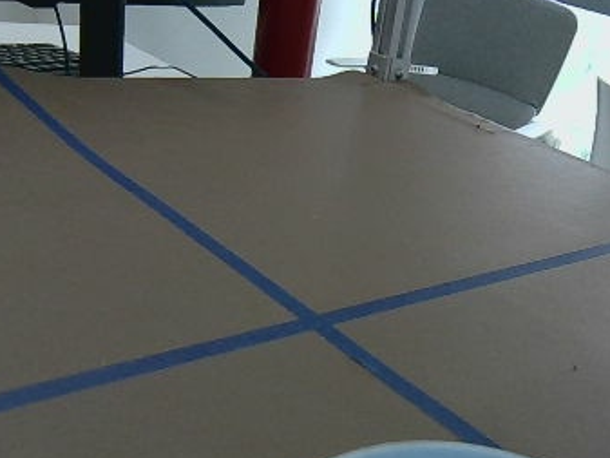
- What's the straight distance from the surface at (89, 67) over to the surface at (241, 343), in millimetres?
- About 496 millimetres, straight-line.
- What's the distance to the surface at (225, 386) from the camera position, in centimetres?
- Depth: 31.7 centimetres.
